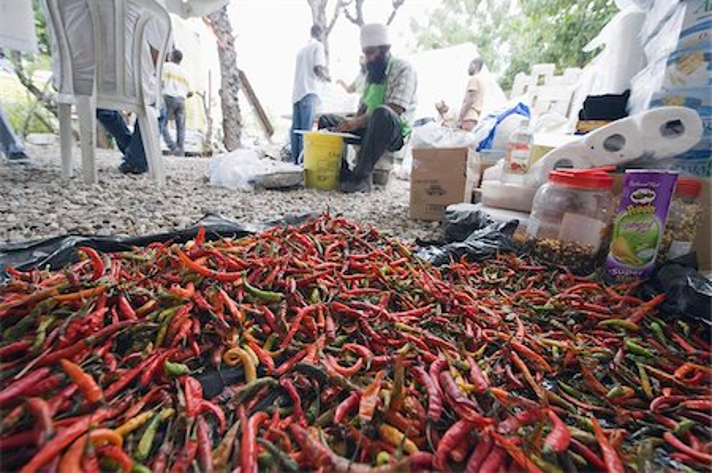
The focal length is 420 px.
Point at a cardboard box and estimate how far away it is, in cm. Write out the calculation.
Pixel: (440, 181)
Edges: (410, 217), (469, 149)
Apparent span = sqrt((469 - 410)**2 + (217 - 149)**2) = 90 px
Physical span ~ 37.6 cm
Distance from the camera = focal length * physical span / apparent span = 420 * 37.6 / 90 = 175.5 cm
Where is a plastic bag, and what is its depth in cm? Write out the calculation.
Pixel: (475, 241)
Edges: (418, 257), (516, 228)
Apparent span = sqrt((516 - 418)**2 + (257 - 228)**2) = 102 px
Physical span ~ 30.7 cm
Distance from the camera = focal length * physical span / apparent span = 420 * 30.7 / 102 = 126.4 cm
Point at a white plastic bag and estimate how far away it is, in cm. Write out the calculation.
Pixel: (252, 171)
Edges: (211, 168), (302, 176)
Apparent span = sqrt((302 - 211)**2 + (176 - 168)**2) = 91 px
Physical span ~ 49.1 cm
Distance from the camera = focal length * physical span / apparent span = 420 * 49.1 / 91 = 226.6 cm
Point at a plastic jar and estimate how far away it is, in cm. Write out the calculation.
Pixel: (571, 219)
Edges: (564, 264), (583, 170)
Apparent span = sqrt((583 - 564)**2 + (264 - 170)**2) = 96 px
Physical span ~ 26.7 cm
Distance from the camera = focal length * physical span / apparent span = 420 * 26.7 / 96 = 116.8 cm
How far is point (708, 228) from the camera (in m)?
1.160
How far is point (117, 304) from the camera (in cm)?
76.1
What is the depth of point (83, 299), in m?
0.736
